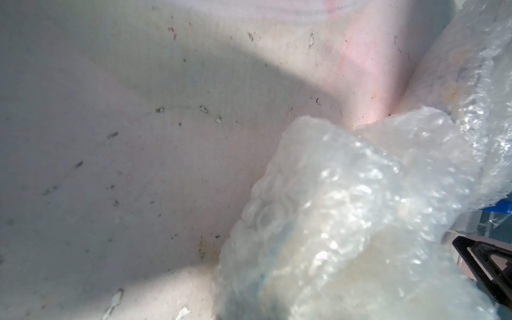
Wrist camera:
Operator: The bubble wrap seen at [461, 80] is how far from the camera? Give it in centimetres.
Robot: about 13.9 centimeters
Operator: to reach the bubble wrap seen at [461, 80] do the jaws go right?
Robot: yes
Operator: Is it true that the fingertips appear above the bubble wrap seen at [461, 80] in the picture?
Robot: no
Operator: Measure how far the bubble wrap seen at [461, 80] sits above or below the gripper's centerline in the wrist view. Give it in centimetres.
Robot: 8.3 centimeters up
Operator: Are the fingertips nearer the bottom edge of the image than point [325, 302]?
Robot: no
